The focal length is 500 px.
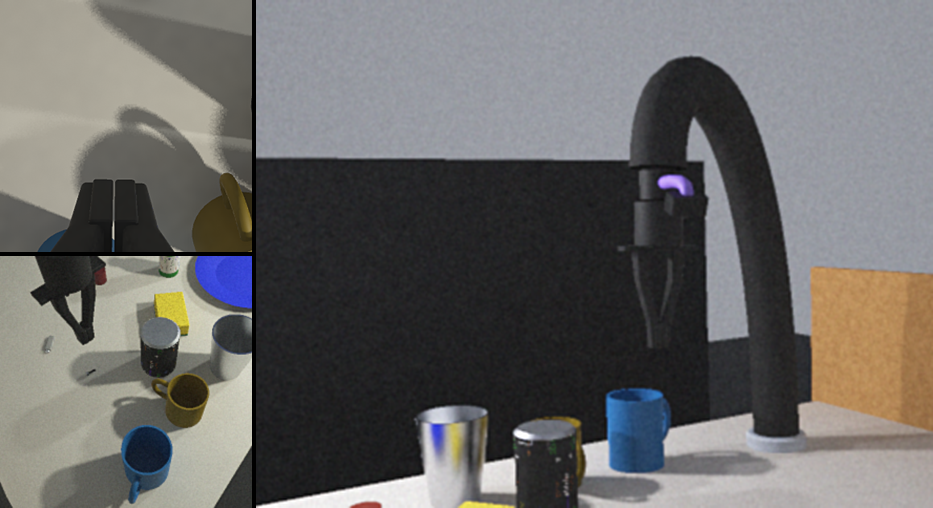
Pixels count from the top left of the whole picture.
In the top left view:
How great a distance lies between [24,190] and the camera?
1.281 feet

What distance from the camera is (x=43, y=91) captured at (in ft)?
1.199

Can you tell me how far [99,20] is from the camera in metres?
0.351

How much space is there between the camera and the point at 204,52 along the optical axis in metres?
0.361

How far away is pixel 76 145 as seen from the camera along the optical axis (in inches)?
14.96

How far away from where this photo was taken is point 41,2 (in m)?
0.346

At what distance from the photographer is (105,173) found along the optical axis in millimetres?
388
